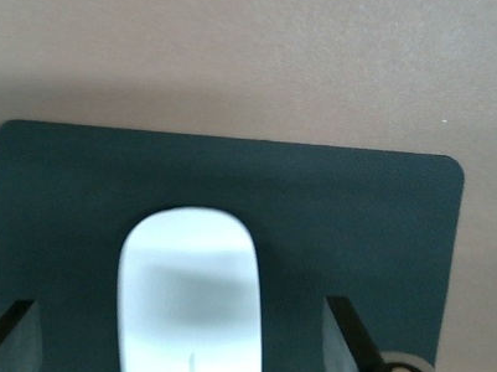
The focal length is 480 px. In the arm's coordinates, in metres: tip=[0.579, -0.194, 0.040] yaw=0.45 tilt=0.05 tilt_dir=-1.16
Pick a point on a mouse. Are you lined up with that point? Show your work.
Mouse: at (187, 275)
Where the gripper would land: (190, 262)
Gap right in the picture ≈ -0.001 m
Gap up in the picture ≈ -0.005 m
Picture right, in the arm's axes = (cos(yaw), sin(yaw)) = (cos(0.45), sin(0.45)) = (0.900, 0.435)
Picture up, in the arm's axes = (-sin(yaw), cos(yaw)) = (-0.435, 0.900)
Move = gap right × picture right + gap up × picture up = -0.001 × (0.900, 0.435) + (-0.005) × (-0.435, 0.900) = (0.001, -0.005) m
Goal = tip + move = (0.579, -0.194) + (0.001, -0.005) = (0.580, -0.199) m
Length of the move = √(0.001² + (-0.005)²) = 0.005 m
Lined up (within 0.02 m)? 0.005 < 0.02, so yes
